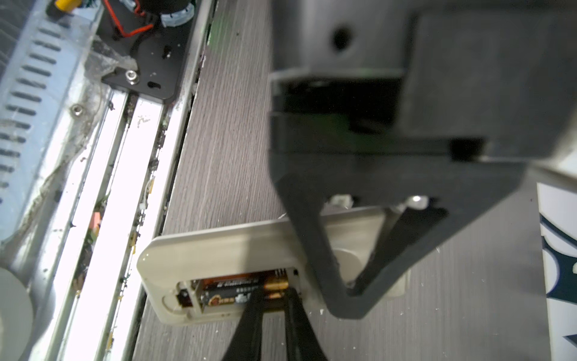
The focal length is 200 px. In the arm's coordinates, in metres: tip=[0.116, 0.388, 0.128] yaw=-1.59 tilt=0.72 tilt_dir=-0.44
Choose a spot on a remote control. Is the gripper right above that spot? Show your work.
Remote control: at (218, 247)
Spot straight below the gripper: (272, 297)
Error right in the image ≈ -0.025 m
Error up in the image ≈ 0.023 m
Image right, in the arm's axes = (cos(yaw), sin(yaw)) = (cos(-1.59), sin(-1.59)) = (-0.019, -1.000)
Image up, in the arm's axes = (-sin(yaw), cos(yaw)) = (1.000, -0.019)
Move = error right × image right + error up × image up = -0.025 × (-0.019, -1.000) + 0.023 × (1.000, -0.019) = (0.023, 0.025) m
Target = tip + move = (0.116, 0.388) + (0.023, 0.025) = (0.139, 0.413) m
Length of the move = √(0.023² + 0.025²) = 0.034 m
Lined up (within 0.02 m)? 0.034 ≥ 0.02, so no
